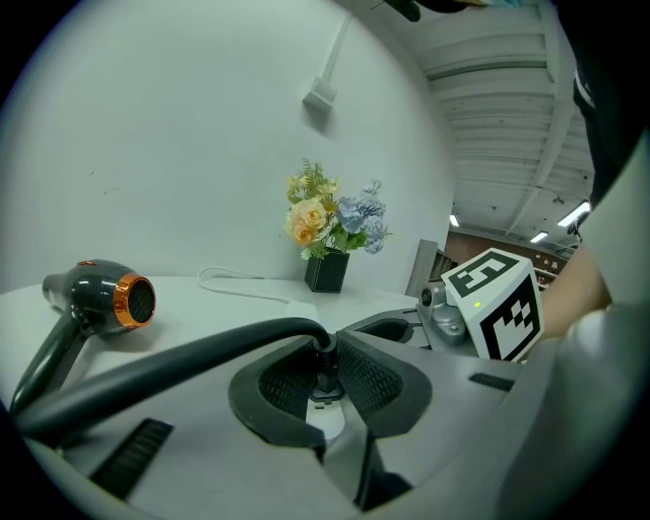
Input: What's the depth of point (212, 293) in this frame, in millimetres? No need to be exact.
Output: Around 286 millimetres.
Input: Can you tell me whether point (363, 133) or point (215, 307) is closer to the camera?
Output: Point (215, 307).
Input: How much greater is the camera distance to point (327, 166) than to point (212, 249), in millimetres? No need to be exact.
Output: 124 millimetres farther.
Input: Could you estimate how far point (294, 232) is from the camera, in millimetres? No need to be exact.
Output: 255 millimetres, roughly.
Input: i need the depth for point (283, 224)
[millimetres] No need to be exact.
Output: Roughly 433 millimetres from the viewpoint.
